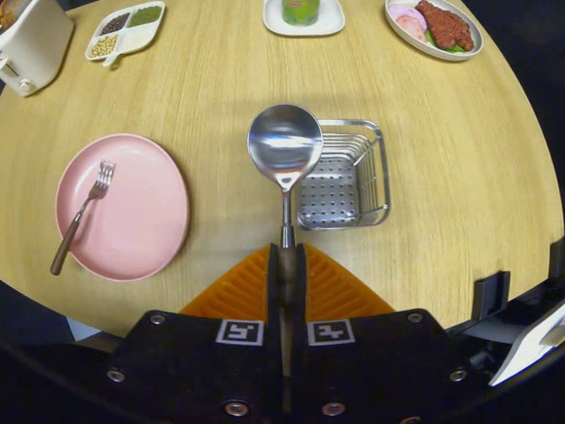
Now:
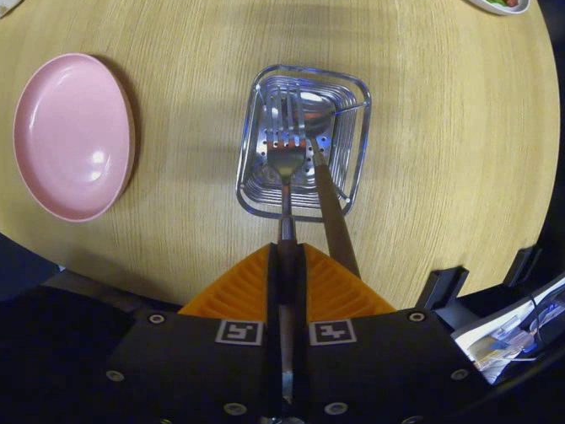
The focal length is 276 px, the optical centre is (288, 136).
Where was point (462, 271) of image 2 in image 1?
[503, 274]
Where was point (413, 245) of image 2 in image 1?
[449, 262]
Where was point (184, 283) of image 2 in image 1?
hidden
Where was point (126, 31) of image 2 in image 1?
[168, 117]
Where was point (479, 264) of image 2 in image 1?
[517, 265]
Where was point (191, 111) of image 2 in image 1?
[236, 180]
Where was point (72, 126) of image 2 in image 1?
[122, 198]
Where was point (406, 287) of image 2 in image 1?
[456, 300]
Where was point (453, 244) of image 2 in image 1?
[485, 253]
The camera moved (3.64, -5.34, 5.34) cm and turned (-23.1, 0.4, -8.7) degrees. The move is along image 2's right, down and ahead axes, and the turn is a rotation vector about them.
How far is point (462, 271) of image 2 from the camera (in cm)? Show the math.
Same point in image 1: (503, 274)
Lens distortion: too large to triangulate
Estimated depth ≈ 25.9 cm
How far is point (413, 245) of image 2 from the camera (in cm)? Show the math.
Same point in image 1: (449, 262)
Lens distortion: too large to triangulate
Estimated depth ≈ 27.2 cm
